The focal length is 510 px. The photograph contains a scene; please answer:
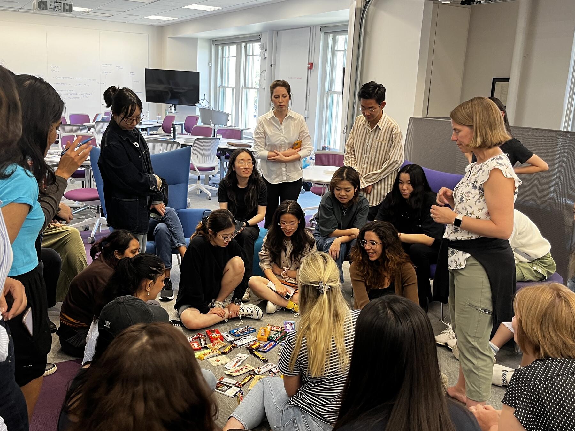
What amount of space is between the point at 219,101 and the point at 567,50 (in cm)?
916

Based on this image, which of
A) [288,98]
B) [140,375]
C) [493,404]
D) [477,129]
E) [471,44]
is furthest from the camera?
[471,44]

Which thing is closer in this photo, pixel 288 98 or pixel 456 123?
pixel 456 123

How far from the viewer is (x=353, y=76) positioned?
6.56 m

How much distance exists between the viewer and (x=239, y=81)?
39.5 feet

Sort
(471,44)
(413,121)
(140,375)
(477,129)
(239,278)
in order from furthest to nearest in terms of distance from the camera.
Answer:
(471,44) → (413,121) → (239,278) → (477,129) → (140,375)

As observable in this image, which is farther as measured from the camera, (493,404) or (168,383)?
(493,404)

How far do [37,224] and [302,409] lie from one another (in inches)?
45.6

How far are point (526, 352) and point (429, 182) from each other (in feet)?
8.52

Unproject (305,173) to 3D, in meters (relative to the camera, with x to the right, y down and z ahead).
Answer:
(0.18, -0.43, 5.18)

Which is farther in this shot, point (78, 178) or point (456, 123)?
point (78, 178)

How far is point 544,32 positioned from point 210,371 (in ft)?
17.0

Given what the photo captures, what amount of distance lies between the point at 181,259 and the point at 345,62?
5.55 metres

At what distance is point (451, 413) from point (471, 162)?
1.77 metres

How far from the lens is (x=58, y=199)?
6.34ft

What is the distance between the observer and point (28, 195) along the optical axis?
1.47 metres

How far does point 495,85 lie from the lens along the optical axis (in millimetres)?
6140

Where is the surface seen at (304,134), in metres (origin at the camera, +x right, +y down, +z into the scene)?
(0.14, -0.70, 4.41)

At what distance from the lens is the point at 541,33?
219 inches

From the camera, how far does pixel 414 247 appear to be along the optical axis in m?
3.66

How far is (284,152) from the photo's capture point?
4220 mm

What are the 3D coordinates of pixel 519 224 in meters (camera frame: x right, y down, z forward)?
(1.45, 0.06, 3.23)

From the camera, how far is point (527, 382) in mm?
1446
